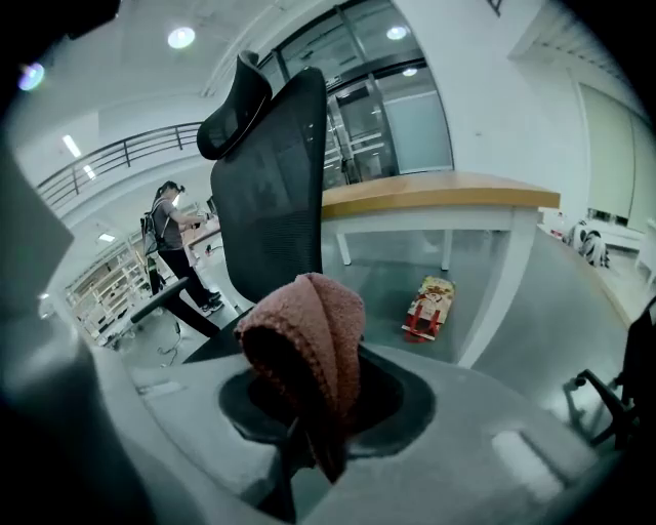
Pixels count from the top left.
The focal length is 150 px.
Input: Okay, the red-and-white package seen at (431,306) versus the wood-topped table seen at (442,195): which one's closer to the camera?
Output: the wood-topped table
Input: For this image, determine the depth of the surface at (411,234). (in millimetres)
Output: 1760 mm
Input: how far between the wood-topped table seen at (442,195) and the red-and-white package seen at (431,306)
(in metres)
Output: 0.700 m
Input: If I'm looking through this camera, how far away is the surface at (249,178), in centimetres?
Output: 28.7 cm
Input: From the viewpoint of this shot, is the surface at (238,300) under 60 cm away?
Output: no
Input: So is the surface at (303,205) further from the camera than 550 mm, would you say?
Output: no
